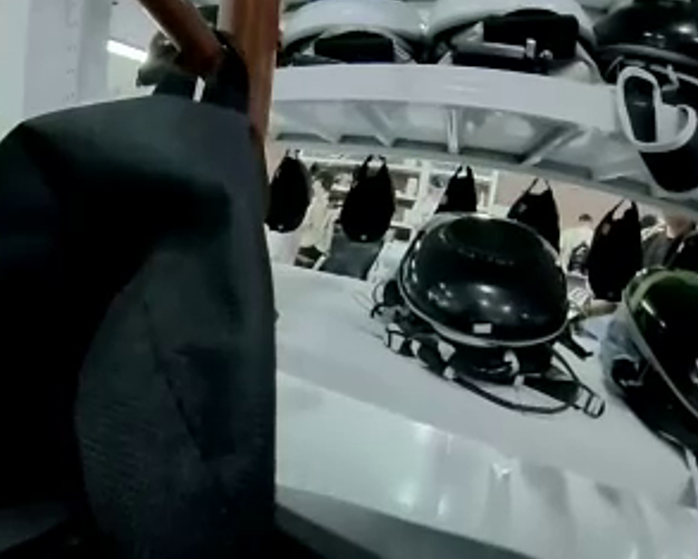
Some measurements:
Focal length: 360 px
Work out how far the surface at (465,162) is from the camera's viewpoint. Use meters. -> 1.023
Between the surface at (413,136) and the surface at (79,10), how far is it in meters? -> 0.918
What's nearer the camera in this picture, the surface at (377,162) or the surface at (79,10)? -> surface at (79,10)
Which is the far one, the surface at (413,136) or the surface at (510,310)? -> surface at (413,136)
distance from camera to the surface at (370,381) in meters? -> 0.556
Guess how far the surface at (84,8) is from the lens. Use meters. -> 0.599
